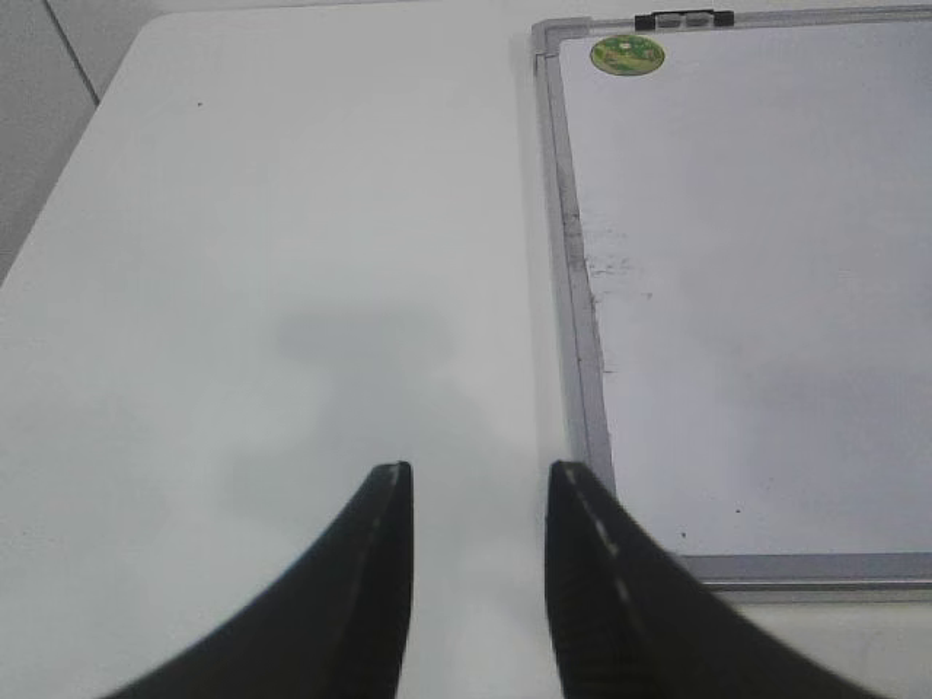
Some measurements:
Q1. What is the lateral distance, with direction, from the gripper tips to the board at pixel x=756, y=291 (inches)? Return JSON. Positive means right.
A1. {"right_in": 6.2}

